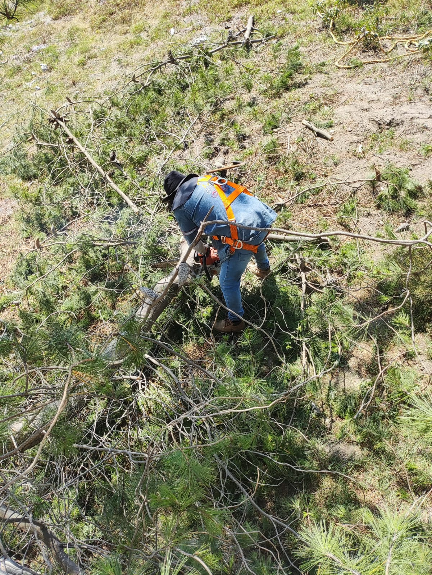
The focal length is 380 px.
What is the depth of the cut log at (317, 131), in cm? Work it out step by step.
Endpoints: (302, 121), (333, 140)
True size ≈ 38.8 cm
Apparent size = √((333 - 302)² + (140 - 121)²) = 36 px
Distance from the camera = focal length × true size / apparent size = 380 × 38.8 / 36 = 409.6 cm
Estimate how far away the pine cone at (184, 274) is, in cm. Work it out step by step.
Endpoints: (181, 262), (181, 286)
True size ≈ 13.1 cm
Apparent size = 286 - 262 = 24 px
Distance from the camera = focal length × true size / apparent size = 380 × 13.1 / 24 = 207.4 cm
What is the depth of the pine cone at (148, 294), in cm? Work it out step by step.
Endpoints: (140, 286), (156, 298)
True size ≈ 12.0 cm
Apparent size = √((156 - 140)² + (298 - 286)²) = 20 px
Distance from the camera = focal length × true size / apparent size = 380 × 12.0 / 20 = 228.0 cm
